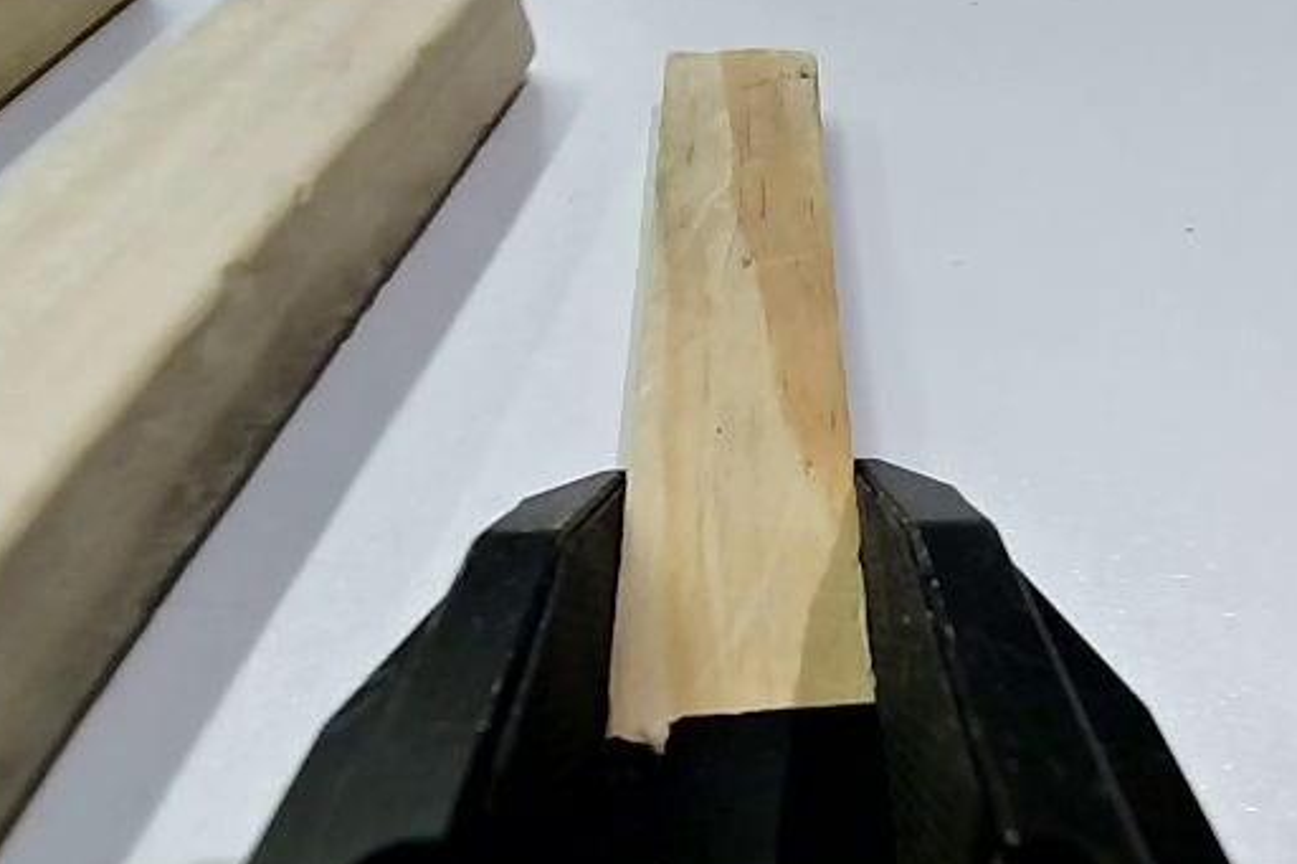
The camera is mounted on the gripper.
<question>Looking at the board at (740, 581), how wide is it (centimeters)?</question>
<answer>Roughly 2.8 centimeters.</answer>
